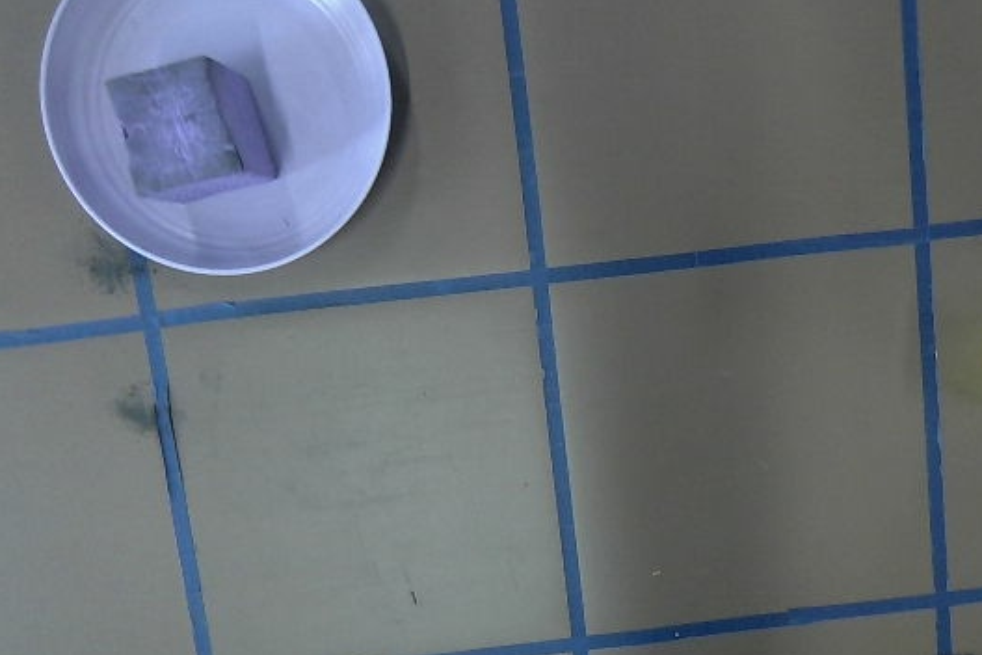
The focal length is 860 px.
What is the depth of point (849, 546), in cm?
56.0
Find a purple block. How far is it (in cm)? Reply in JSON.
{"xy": [190, 129], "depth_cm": 45.8}
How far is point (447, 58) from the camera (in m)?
0.517
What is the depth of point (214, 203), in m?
0.519
